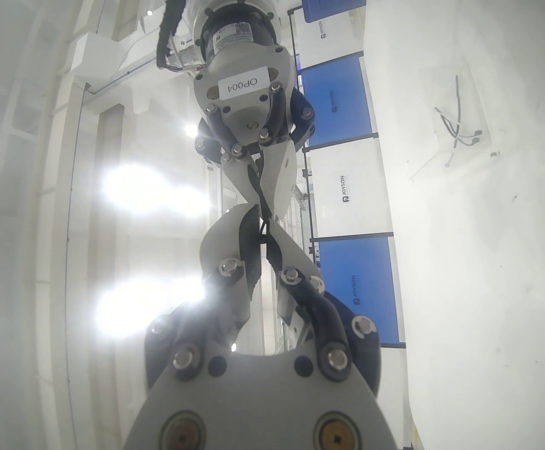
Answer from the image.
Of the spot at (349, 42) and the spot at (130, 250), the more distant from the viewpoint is the spot at (130, 250).
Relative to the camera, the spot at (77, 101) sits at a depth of 14.0 feet.
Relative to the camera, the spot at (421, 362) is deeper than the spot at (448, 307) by 0.4 feet.
